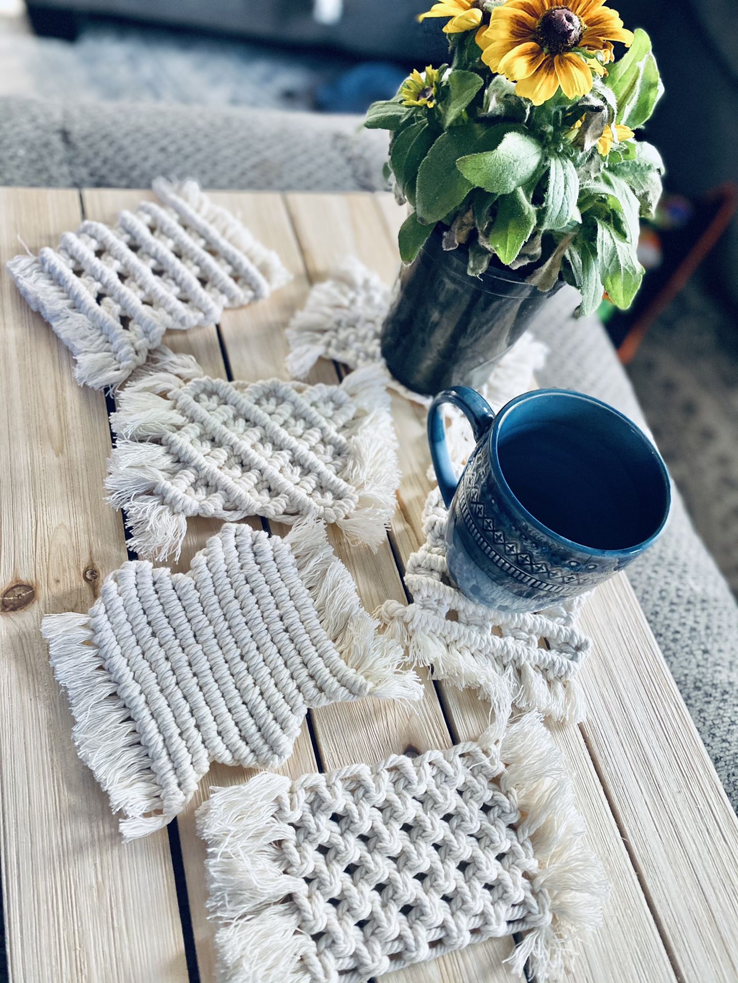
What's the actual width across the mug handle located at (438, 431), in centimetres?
About 2.4 centimetres.
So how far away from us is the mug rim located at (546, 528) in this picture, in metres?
0.403 metres from the camera.
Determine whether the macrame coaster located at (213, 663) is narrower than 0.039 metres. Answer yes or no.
no
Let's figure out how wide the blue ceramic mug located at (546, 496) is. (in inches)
3.8 inches wide.
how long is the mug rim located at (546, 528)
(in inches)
Roughly 3.2 inches at its longest.
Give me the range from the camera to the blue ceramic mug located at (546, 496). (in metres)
Roughly 0.463 metres.
